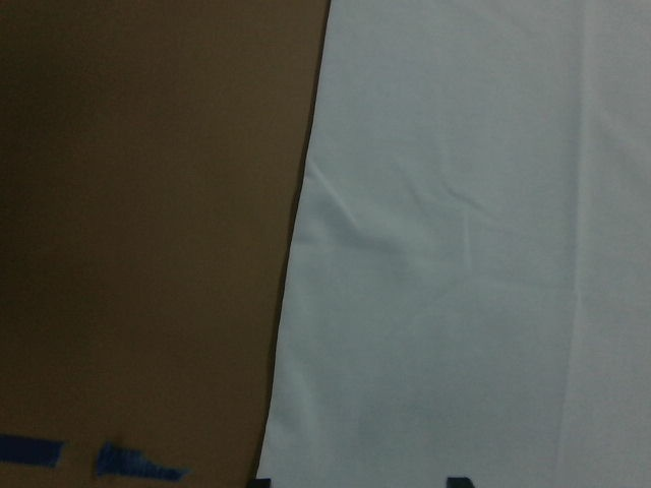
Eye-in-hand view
The camera's distance to point [33, 369] comes out to 18 centimetres.
From the look of it, point [94, 54] is 20 centimetres from the camera.
The range from the camera to point [52, 324] is 19 centimetres.
Point [595, 405] has a depth from the camera of 23 centimetres.
The distance from the camera to point [520, 338] is 22 centimetres.
Point [221, 121] is at a depth of 21 centimetres.
